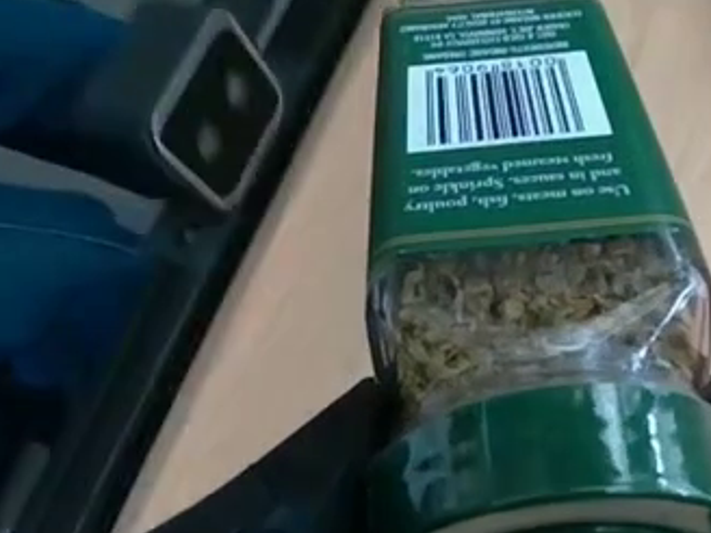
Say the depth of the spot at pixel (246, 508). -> 67 millimeters
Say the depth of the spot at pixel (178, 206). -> 222 millimeters
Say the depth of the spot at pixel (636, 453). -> 62 millimeters
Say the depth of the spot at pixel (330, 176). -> 236 millimeters
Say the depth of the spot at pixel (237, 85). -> 211 millimeters
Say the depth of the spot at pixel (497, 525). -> 64 millimeters
